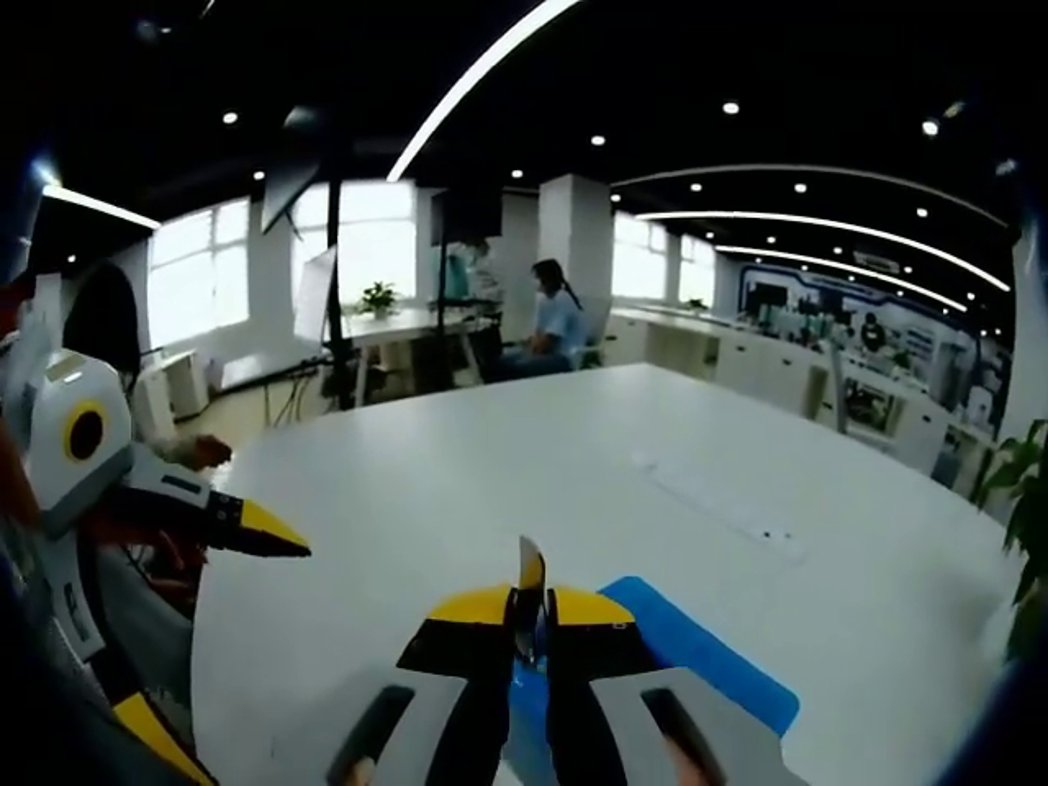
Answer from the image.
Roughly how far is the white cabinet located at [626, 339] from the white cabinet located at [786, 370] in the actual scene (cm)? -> 158
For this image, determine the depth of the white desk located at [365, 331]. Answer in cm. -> 201
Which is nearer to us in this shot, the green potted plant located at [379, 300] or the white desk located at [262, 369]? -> white desk
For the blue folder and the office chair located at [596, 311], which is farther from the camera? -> office chair
